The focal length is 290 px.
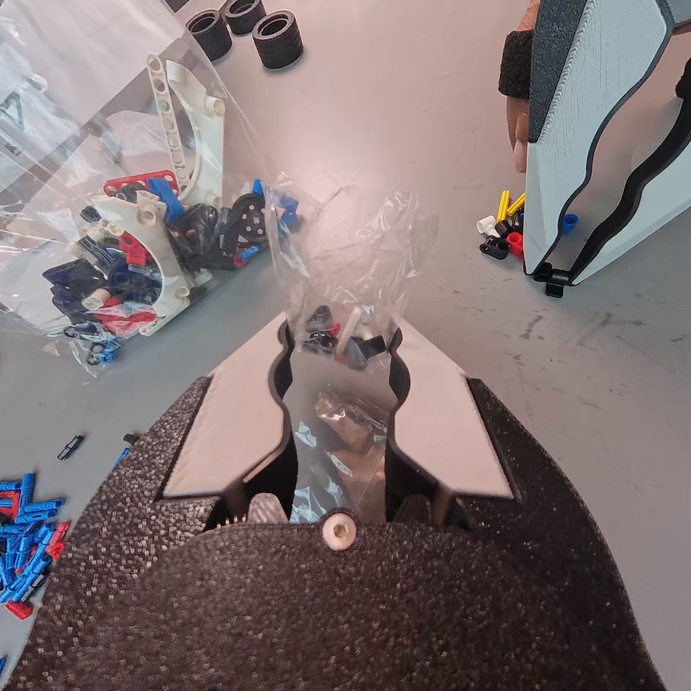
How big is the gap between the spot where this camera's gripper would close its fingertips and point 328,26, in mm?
332

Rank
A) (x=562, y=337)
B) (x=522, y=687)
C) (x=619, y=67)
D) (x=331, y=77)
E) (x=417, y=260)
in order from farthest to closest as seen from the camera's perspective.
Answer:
(x=331, y=77) → (x=417, y=260) → (x=562, y=337) → (x=619, y=67) → (x=522, y=687)

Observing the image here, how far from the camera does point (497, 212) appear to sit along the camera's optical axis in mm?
181

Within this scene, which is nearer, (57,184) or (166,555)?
(166,555)

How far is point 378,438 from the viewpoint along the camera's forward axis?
15.1 centimetres

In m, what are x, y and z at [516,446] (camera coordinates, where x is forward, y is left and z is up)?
(0.072, -0.042, -0.025)

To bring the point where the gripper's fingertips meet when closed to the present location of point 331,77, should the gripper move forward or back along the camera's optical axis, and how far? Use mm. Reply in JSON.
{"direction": "forward", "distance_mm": 108}

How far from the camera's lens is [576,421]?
13.5 centimetres

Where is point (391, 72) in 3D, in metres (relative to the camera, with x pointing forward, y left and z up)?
(0.245, -0.039, 0.231)

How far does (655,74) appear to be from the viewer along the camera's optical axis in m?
0.188

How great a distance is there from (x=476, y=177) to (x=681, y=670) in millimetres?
246

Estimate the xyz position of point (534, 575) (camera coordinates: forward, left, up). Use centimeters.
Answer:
(4.7, -3.0, -3.7)

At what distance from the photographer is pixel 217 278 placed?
205 millimetres

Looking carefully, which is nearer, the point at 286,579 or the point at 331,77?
the point at 286,579

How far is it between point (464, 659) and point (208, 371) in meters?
0.183

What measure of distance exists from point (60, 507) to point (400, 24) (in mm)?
459

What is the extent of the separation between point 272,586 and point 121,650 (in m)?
0.020

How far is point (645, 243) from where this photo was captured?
0.154 meters

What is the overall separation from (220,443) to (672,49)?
1.152 ft

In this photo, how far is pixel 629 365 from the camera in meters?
0.138

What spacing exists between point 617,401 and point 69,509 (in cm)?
30.4

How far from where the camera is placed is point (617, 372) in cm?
13.8

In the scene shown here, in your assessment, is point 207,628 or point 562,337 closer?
point 207,628

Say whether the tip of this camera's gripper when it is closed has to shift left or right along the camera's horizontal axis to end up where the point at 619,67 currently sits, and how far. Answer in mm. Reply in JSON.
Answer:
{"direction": "right", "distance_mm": 90}

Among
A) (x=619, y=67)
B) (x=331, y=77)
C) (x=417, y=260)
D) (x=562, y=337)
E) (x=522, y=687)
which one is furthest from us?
(x=331, y=77)

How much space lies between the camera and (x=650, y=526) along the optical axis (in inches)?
4.62

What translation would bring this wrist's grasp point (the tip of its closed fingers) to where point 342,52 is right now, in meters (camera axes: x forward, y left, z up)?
(0.116, 0.003, 0.258)
